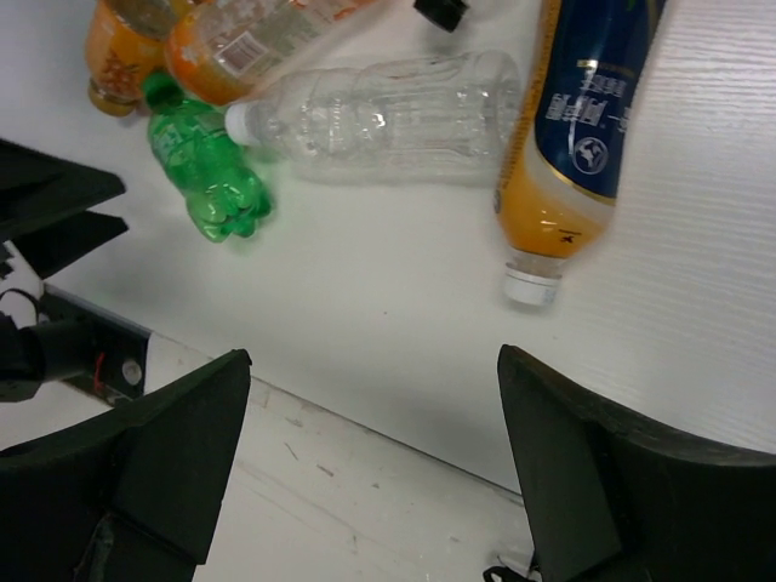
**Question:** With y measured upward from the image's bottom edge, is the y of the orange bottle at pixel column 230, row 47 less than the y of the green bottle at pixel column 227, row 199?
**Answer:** no

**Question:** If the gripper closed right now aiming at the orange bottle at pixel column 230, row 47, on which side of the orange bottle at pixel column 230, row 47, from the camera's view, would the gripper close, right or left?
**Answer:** right

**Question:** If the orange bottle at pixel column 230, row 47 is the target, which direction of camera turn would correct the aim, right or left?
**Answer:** left

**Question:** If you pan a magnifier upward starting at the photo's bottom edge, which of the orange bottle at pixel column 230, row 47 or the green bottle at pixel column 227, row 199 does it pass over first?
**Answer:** the green bottle

